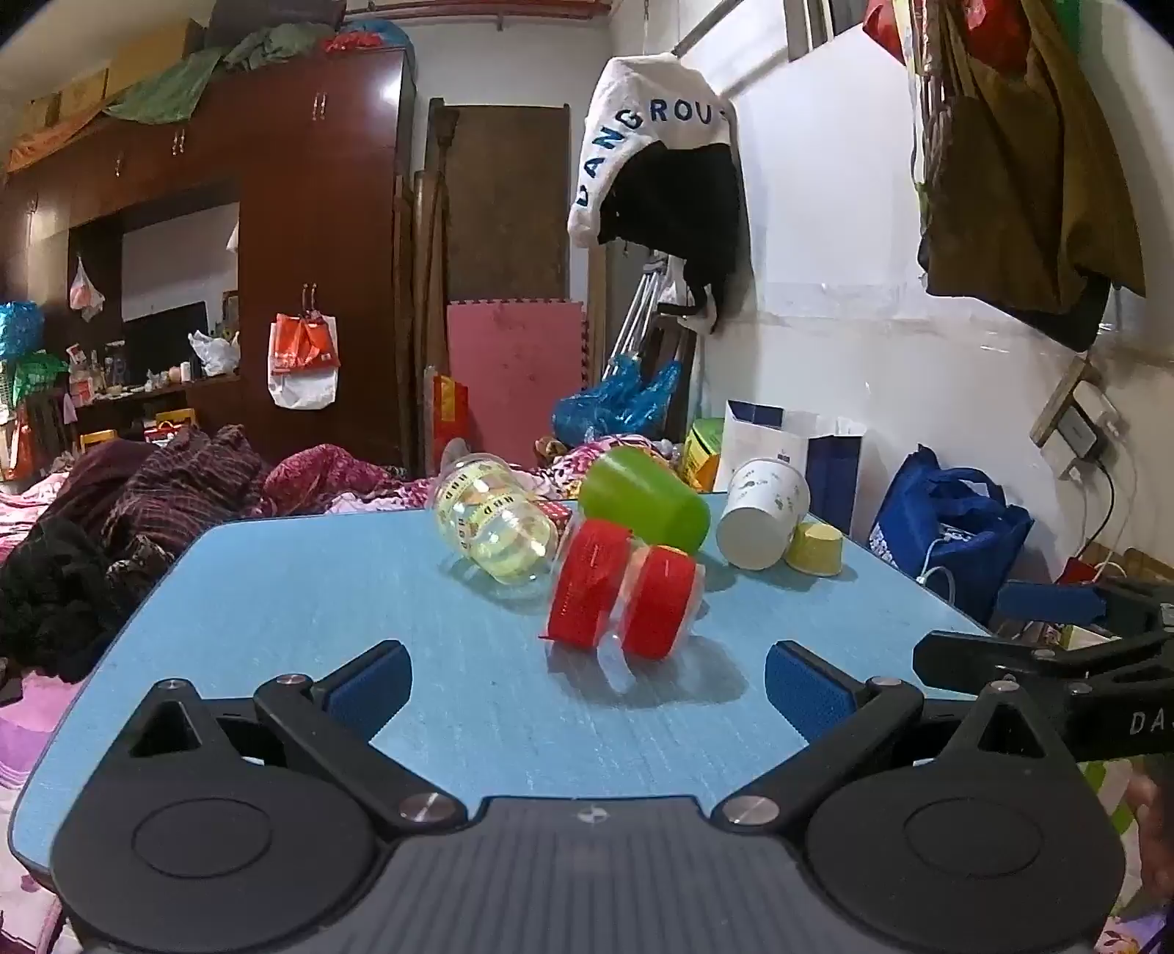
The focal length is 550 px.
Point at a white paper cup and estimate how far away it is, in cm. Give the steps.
Pixel: (768, 501)
Edge pixels: (728, 496), (793, 533)
Span in the image = √((793 - 728)² + (533 - 496)²) = 75 px
Real span ≈ 5.4 cm
Depth = focal length × real span / span in the image = 550 × 5.4 / 75 = 39.6 cm
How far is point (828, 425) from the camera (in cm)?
97.4
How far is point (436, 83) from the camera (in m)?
2.167
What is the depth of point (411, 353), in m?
2.457
